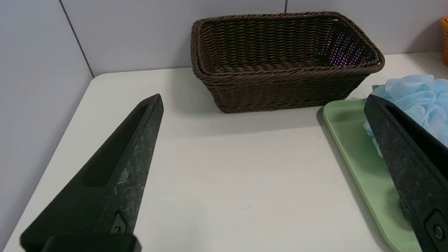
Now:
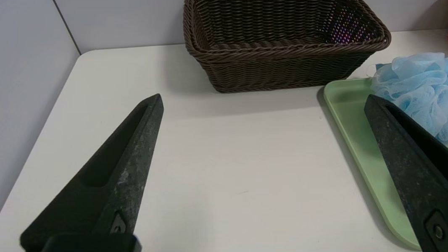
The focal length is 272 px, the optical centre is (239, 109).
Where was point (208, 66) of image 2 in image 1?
[213, 88]
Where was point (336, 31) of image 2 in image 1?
[334, 54]
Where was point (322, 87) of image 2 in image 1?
[321, 107]
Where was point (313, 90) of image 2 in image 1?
[313, 110]
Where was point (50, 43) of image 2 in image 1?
[67, 67]
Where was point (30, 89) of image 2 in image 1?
[48, 110]
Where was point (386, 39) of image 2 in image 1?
[380, 62]
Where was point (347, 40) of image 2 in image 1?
[344, 63]
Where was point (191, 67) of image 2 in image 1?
[197, 89]
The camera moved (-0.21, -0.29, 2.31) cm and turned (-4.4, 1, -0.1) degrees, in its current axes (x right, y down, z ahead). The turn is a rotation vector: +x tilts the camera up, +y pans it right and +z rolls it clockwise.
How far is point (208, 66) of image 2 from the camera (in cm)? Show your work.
In image 1: (213, 88)
Lens distortion: small
Without the rotation = (213, 88) rotated by (4.4, -1, 0.1) degrees = (208, 67)
Parallax in y = 67 - 66 = 1 px, too small to triangulate
Estimated depth ~ 38.7 cm
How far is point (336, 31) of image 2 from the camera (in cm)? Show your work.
In image 1: (334, 54)
Lens distortion: small
Without the rotation = (334, 54) rotated by (4.4, -1, 0.1) degrees = (331, 32)
Parallax in x = 331 - 336 = -5 px, too small to triangulate
Estimated depth ~ 50.4 cm
